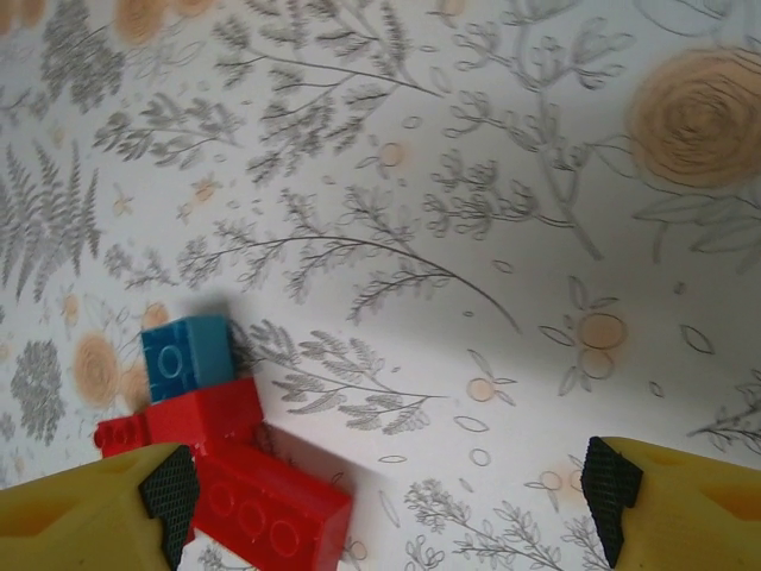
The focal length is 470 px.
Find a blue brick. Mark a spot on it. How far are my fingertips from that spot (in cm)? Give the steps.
Where the fingertips would meet: pixel (389, 462), depth: about 9.3 cm
Blue brick: pixel (188, 357), depth: about 19.0 cm
Forward = object depth - fingertip depth = 19.0 - 9.3 = 9.7 cm
Right of the fingertips: about -8.2 cm
Down from the fingertips: about -0.6 cm
Straight-line distance = sqrt(forward^2 + right^2 + down^2) = sqrt(9.7^2 + (-8.2)^2 + (-0.6)^2) = 12.7 cm
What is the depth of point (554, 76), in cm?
14.5
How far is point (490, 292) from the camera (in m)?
0.154
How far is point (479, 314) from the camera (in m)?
0.156
